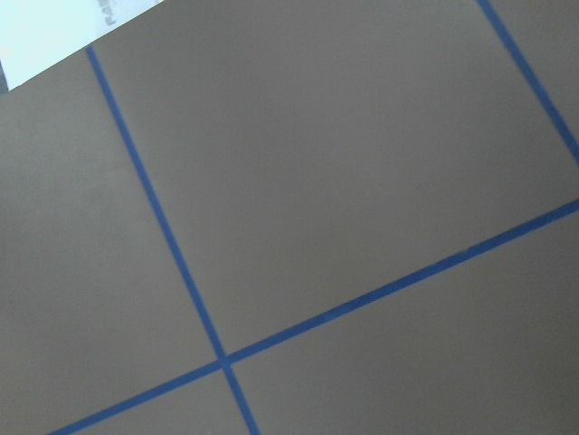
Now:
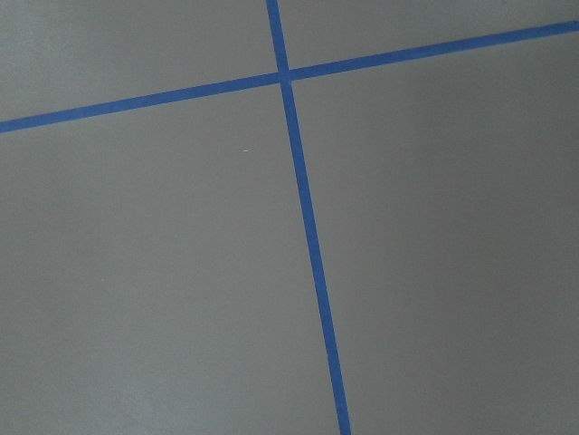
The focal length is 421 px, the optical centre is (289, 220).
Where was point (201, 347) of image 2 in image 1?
out of view
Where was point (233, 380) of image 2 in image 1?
out of view
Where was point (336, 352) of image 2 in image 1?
out of view
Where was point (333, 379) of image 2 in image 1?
out of view
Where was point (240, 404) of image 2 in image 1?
out of view
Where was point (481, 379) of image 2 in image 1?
out of view
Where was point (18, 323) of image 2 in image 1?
out of view
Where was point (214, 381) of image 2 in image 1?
out of view
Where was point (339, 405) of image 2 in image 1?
out of view
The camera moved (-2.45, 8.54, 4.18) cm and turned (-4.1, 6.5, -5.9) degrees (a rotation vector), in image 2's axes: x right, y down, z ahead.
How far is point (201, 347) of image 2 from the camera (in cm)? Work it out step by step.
Match in image 1: out of view, so can't triangulate
Estimated depth ~ 37.9 cm
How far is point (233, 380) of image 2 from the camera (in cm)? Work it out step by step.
Match in image 1: out of view, so can't triangulate
Estimated depth ~ 37.9 cm
